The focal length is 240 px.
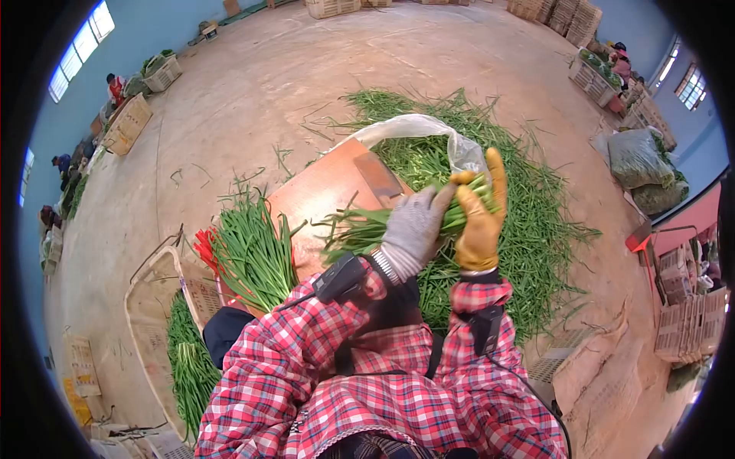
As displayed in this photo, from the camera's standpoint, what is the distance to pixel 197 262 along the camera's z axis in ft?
2.87

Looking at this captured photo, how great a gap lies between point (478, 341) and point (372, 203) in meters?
0.49

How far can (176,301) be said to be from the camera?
651mm

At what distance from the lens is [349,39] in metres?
1.50

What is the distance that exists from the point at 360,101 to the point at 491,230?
1193mm

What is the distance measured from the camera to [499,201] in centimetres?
28.4

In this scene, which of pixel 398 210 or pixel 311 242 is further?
pixel 311 242

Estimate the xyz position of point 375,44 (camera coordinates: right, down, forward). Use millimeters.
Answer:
(-28, -1512, 1453)

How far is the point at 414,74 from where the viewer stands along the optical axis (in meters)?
1.31

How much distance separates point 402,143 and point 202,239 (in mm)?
846

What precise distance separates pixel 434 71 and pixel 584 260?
1.52 meters

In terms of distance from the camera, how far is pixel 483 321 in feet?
0.88

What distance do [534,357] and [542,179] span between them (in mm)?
927

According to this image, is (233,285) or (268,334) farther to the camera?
(233,285)

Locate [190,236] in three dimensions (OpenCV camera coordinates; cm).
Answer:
(-93.7, 2.1, 89.9)

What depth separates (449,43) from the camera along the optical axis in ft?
5.11

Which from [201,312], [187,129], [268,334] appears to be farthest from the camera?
[187,129]

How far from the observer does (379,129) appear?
2.568ft

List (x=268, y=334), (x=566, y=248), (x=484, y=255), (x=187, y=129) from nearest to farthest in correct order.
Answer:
(x=268, y=334), (x=484, y=255), (x=566, y=248), (x=187, y=129)

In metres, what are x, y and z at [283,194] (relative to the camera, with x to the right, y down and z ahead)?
(-0.299, -0.117, 0.689)

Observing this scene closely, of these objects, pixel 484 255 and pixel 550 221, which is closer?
pixel 484 255

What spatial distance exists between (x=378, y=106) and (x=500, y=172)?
1092mm

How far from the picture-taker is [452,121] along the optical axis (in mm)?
1151
